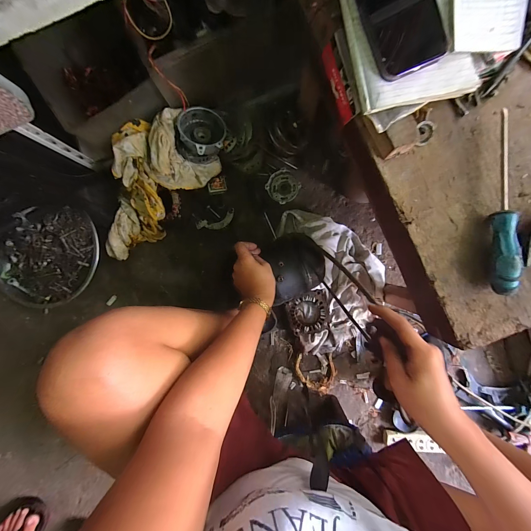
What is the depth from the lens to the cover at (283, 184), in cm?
67.1
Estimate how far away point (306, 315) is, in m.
0.640
